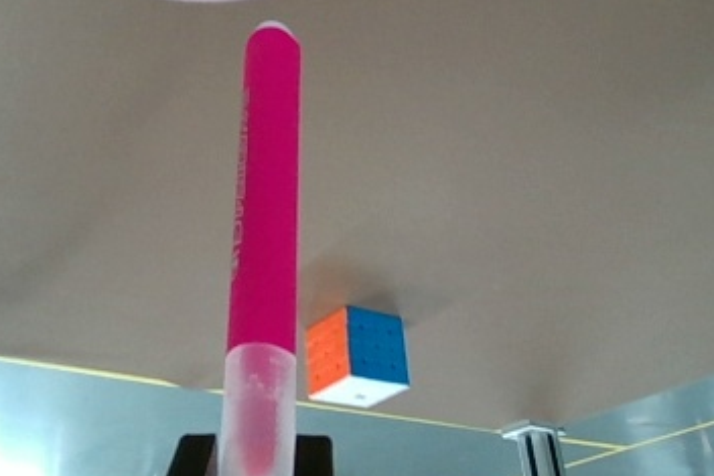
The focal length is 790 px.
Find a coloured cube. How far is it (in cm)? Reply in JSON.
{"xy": [358, 359], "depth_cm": 61.7}
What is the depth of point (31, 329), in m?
0.64
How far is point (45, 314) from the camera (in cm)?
61.6
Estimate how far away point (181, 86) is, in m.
0.39
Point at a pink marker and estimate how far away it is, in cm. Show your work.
Position in the image: (258, 438)
Endpoints: (232, 276), (295, 279)
Size in the image = sqrt((295 - 232)^2 + (279 - 276)^2) = 63 px
Real size: about 1.2 cm
Depth = focal length * real size / size in the image = 790 * 1.2 / 63 = 15.0 cm
